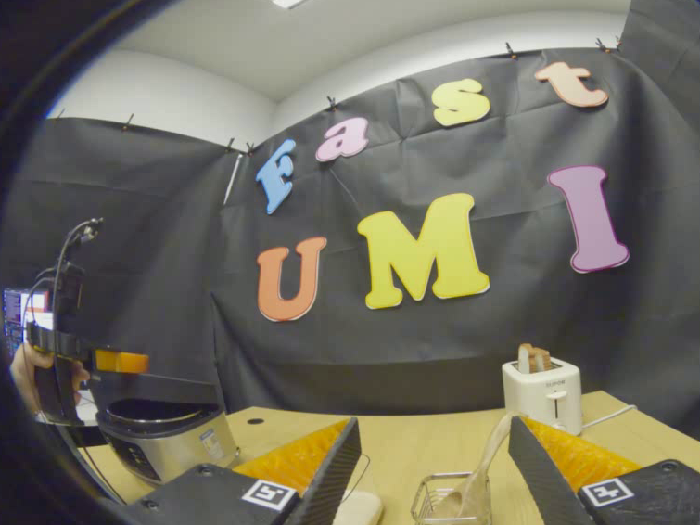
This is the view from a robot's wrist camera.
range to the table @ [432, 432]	0.559 m
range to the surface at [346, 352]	0.869 m
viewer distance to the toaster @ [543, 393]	0.372 m
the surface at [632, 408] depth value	0.344 m
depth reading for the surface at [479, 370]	0.649 m
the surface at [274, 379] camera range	1.021 m
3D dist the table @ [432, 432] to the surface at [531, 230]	0.594 m
